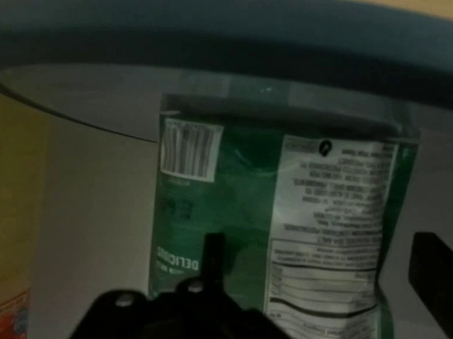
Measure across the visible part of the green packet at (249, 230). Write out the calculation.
Physical span: about 9.3 cm
Opposite edges: (154, 219), (387, 247)
Span in the image = sqrt((387 - 154)^2 + (247 - 219)^2) = 235 px
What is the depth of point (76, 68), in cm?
12.5
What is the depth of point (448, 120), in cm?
12.2
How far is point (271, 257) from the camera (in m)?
0.16
